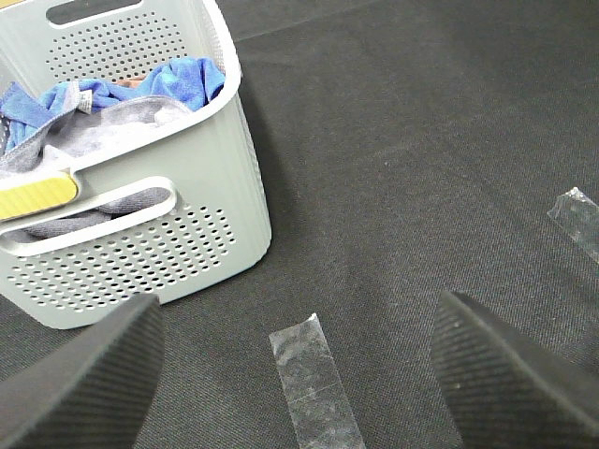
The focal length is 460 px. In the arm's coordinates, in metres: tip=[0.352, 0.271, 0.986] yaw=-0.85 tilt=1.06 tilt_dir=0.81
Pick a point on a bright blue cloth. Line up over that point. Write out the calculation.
Bright blue cloth: at (177, 79)
Spot straight below the gripper: below the image
Error right in the image ≈ -0.157 m
Error up in the image ≈ 0.376 m
Image right, in the arm's axes = (cos(yaw), sin(yaw)) = (cos(-0.85), sin(-0.85)) = (0.660, -0.751)
Image up, in the arm's axes = (-sin(yaw), cos(yaw)) = (0.751, 0.660)
Move = error right × image right + error up × image up = -0.157 × (0.660, -0.751) + 0.376 × (0.751, 0.660) = (0.179, 0.366) m
Goal = tip + move = (0.352, 0.271) + (0.179, 0.366) = (0.531, 0.637) m
Distance to move = √(0.179² + 0.366²) = 0.407 m
Already lined up (within 0.02 m)? 0.407 ≥ 0.02, so no
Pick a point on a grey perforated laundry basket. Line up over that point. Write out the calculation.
Grey perforated laundry basket: at (220, 186)
Spot straight below the gripper: below the image
Error right in the image ≈ -0.078 m
Error up in the image ≈ 0.182 m
Image right, in the arm's axes = (cos(yaw), sin(yaw)) = (cos(-0.85), sin(-0.85)) = (0.660, -0.751)
Image up, in the arm's axes = (-sin(yaw), cos(yaw)) = (0.751, 0.660)
Move = error right × image right + error up × image up = -0.078 × (0.660, -0.751) + 0.182 × (0.751, 0.660) = (0.085, 0.179) m
Goal = tip + move = (0.352, 0.271) + (0.085, 0.179) = (0.437, 0.450) m
Distance to move = √(0.085² + 0.179²) = 0.198 m
Already lined up (within 0.02 m)? 0.198 ≥ 0.02, so no
